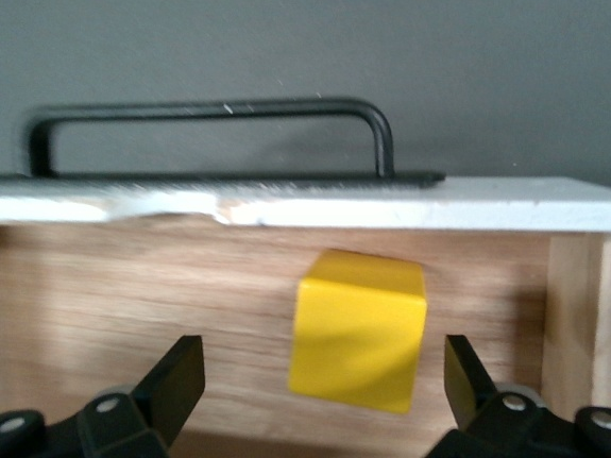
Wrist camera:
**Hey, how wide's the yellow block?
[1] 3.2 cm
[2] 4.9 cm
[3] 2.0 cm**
[2] 4.9 cm

